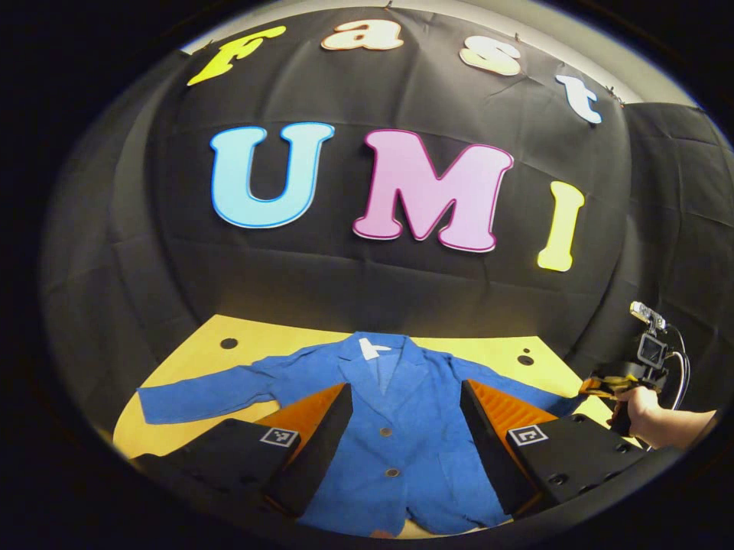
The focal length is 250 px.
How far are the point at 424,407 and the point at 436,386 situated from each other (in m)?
0.078

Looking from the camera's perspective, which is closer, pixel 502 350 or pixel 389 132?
pixel 389 132

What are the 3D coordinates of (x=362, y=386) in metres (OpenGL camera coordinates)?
(-0.015, -0.248, -0.435)

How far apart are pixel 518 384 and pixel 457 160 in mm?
609

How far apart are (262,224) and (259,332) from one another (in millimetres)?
336

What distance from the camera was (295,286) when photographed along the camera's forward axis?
63.0 centimetres

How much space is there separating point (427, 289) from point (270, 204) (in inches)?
18.26

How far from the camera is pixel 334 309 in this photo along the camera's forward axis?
0.652 metres

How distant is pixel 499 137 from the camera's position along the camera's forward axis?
1.448ft

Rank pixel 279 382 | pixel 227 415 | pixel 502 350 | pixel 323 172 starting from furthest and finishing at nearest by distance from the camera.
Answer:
1. pixel 502 350
2. pixel 323 172
3. pixel 279 382
4. pixel 227 415

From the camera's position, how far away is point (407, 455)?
0.274 metres

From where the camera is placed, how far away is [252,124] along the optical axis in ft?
1.527

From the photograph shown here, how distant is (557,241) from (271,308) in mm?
838

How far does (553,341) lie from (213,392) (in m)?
1.026

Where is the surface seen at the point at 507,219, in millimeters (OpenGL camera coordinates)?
(339, 159, -515)

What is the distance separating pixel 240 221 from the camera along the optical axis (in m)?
0.562

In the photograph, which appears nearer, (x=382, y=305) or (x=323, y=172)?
(x=323, y=172)

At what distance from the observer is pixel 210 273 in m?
0.631

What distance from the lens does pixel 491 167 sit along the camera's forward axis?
470mm

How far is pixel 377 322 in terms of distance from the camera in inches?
26.03

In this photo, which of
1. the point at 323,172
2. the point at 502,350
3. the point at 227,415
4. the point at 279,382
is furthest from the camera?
the point at 502,350

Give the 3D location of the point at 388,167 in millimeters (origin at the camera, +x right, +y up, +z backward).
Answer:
(41, 273, -499)

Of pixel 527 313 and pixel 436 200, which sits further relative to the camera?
pixel 527 313
